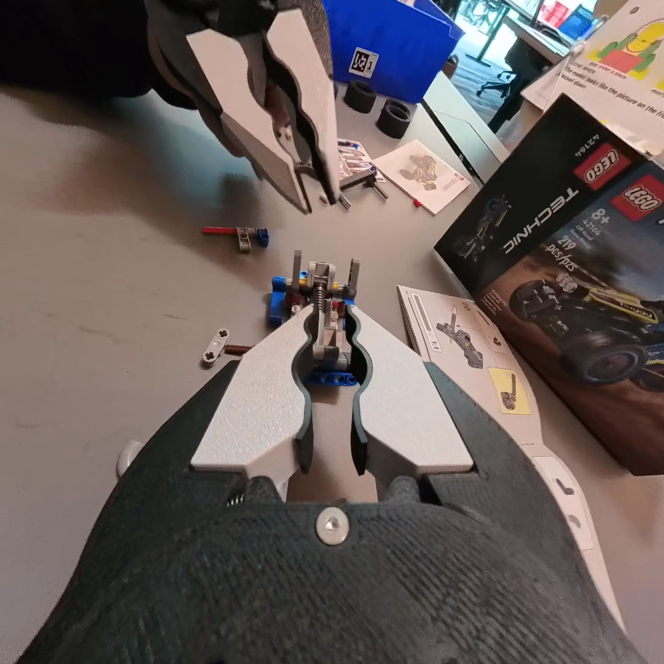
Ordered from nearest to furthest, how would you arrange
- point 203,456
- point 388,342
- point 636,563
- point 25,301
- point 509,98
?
point 203,456
point 388,342
point 25,301
point 636,563
point 509,98

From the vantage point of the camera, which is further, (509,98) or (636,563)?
(509,98)

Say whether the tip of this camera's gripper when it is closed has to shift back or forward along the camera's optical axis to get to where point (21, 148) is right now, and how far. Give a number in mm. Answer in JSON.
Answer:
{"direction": "forward", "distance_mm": 40}

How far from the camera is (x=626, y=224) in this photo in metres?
0.177

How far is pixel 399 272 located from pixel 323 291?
0.121 metres

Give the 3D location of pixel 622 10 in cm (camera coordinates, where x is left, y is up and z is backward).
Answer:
(-29.8, 32.9, -28.6)

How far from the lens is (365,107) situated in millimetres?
405

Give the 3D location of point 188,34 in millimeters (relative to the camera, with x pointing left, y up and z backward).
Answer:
(74, 155, -145)

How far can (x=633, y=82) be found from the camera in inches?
10.53

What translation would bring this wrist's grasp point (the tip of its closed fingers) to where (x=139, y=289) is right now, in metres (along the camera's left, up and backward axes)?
(0.119, 0.012, -0.020)

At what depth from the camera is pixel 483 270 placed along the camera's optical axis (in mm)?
258

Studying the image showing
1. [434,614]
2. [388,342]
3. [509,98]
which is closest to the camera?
[434,614]

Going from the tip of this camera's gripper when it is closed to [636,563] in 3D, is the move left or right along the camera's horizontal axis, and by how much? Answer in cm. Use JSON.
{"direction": "right", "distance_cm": 21.0}

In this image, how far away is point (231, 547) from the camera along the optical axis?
4.7 cm

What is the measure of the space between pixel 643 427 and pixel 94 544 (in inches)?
12.57

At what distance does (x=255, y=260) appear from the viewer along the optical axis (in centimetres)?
21.3

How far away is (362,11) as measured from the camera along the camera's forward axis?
14.42 inches

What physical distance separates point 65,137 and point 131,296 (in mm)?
154

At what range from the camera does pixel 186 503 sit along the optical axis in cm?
5.6

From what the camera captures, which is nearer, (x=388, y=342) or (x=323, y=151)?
(x=388, y=342)

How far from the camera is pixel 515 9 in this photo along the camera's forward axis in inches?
131.28

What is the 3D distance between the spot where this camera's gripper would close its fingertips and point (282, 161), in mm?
84

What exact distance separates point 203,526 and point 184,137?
1.039 ft

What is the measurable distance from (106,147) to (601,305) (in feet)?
1.284

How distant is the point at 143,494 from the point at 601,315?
0.279 meters

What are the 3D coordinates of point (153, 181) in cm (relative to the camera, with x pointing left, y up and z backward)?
(14.0, 11.8, -21.8)

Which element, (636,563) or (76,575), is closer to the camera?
(76,575)
